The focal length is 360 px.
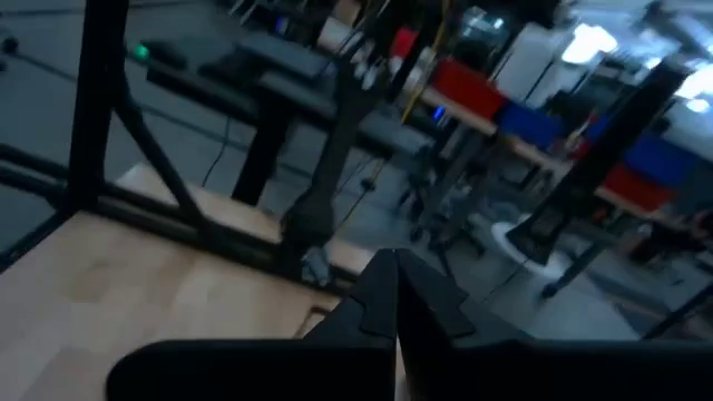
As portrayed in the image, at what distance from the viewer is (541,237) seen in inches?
71.35

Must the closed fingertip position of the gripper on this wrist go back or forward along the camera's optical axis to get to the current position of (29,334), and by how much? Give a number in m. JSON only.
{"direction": "forward", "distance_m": 0.321}

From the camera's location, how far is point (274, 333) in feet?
1.93

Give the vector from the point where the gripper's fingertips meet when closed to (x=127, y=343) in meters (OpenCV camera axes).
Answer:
(-0.316, 0.168, 0.363)

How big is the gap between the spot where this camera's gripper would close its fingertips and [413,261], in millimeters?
14

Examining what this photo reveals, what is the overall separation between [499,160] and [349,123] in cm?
218.2

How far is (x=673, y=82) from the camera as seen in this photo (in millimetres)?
1427

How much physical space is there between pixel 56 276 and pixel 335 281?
1.473 ft

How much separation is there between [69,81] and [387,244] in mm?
2457

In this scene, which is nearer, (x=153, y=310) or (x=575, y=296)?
(x=153, y=310)

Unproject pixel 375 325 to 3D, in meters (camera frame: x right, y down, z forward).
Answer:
(0.003, 0.021, 0.062)

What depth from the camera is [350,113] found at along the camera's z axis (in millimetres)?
619

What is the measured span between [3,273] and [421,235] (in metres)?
2.46

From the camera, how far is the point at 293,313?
64.1cm

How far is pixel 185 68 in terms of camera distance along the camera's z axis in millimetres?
962

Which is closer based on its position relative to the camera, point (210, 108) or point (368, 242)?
point (210, 108)

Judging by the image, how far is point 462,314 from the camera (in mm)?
66

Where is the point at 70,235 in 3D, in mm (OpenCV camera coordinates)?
(-452, 52, 562)

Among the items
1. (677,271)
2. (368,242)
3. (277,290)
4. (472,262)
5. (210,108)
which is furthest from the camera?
(677,271)

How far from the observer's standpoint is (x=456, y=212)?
2647mm

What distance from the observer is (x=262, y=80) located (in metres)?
0.95

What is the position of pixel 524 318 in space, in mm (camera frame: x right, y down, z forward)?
(1136, 802, 2496)

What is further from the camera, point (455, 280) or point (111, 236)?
point (455, 280)

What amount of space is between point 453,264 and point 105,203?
2.38m

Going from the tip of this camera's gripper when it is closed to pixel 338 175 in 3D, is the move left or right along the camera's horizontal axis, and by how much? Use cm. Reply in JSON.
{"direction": "left", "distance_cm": 4.9}

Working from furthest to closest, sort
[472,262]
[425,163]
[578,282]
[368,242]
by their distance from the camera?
[578,282] → [425,163] → [472,262] → [368,242]

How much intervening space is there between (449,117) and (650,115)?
158.4 cm
